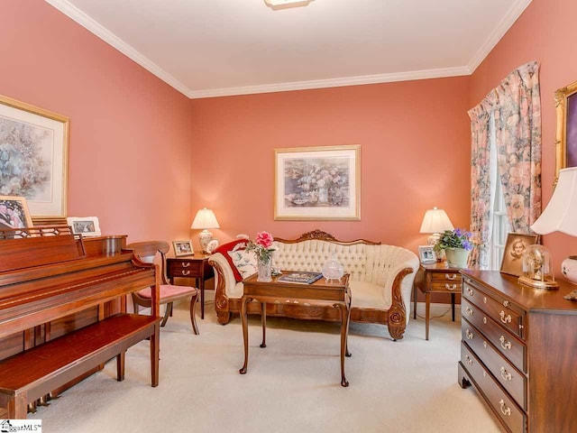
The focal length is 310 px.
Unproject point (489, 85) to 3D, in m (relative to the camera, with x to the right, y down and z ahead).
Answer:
(2.21, -1.44, 3.42)

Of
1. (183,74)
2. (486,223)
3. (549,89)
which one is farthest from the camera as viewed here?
(183,74)

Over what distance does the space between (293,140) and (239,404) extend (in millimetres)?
3447

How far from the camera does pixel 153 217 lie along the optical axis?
406cm

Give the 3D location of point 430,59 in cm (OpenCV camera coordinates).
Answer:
(173, -192, 380)

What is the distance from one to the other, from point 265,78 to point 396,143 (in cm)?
202

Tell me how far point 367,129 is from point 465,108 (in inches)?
49.2

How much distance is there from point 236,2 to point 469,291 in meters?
3.08

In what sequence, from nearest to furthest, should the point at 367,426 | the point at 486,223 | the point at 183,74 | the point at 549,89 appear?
the point at 367,426
the point at 549,89
the point at 486,223
the point at 183,74

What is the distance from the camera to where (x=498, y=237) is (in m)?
3.46

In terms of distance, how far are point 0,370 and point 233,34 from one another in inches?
131

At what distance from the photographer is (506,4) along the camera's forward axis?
9.19 feet

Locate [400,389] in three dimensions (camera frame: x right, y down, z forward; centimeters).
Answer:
(84, 130, 235)

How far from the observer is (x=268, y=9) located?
2.90 m

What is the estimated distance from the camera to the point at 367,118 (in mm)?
4340

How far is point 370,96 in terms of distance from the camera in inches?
170

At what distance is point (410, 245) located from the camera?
4.21 metres

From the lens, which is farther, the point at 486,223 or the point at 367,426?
the point at 486,223

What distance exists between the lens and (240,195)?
4.75 m

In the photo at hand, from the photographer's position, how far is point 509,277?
211cm

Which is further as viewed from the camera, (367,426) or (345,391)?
(345,391)

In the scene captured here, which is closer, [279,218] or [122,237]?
[122,237]

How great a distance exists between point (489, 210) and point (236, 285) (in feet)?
9.81
